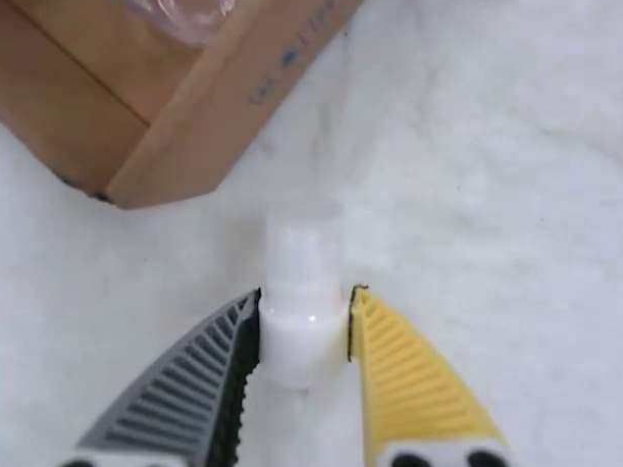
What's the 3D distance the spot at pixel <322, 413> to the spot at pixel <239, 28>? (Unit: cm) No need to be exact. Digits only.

12

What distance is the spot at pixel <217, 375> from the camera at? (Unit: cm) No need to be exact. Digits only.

10

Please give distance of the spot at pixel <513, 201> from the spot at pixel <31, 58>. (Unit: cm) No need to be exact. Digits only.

15

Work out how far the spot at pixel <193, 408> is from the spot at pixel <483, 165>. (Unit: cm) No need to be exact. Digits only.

10

